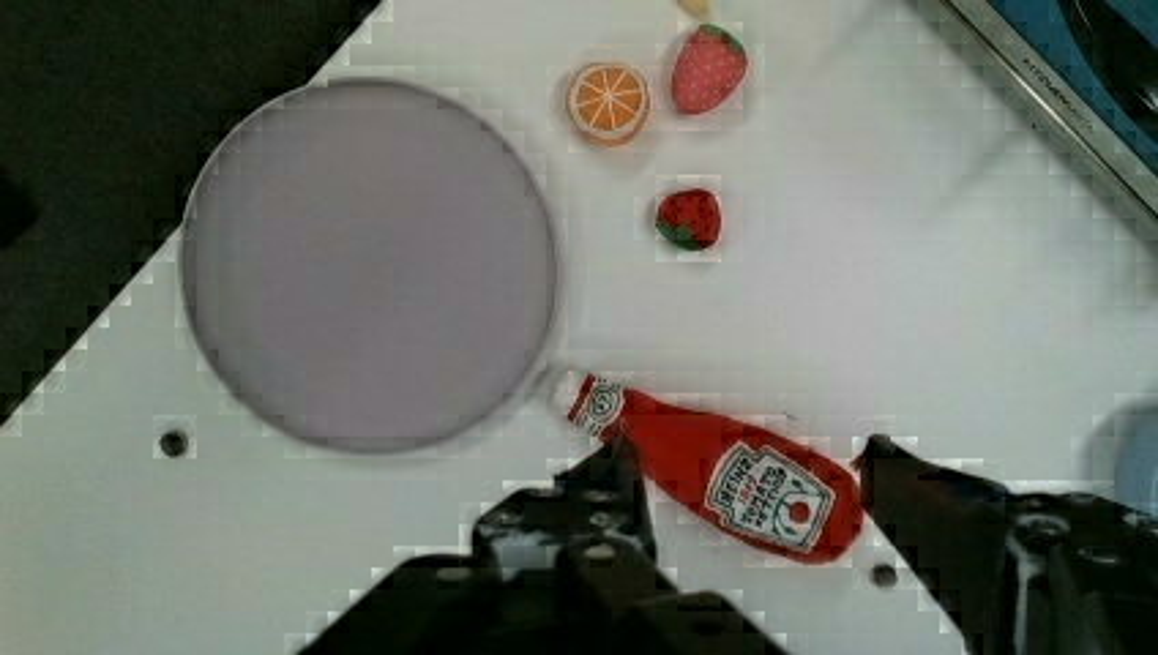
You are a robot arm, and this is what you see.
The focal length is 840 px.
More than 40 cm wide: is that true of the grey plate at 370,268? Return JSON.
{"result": false}
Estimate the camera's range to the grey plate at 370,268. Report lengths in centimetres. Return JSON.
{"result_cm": 55.9}
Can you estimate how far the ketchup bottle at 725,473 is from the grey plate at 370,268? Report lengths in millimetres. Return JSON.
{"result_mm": 267}
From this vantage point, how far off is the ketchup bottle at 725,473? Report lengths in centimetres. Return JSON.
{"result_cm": 53.2}
